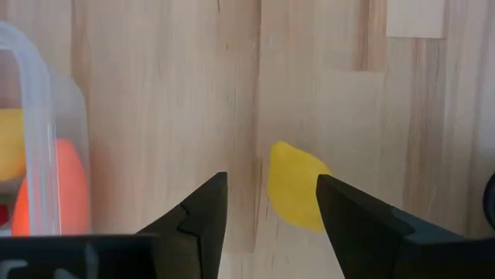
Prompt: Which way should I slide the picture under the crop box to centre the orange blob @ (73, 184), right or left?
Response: right

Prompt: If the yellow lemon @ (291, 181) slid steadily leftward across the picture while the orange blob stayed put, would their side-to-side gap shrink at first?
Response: yes

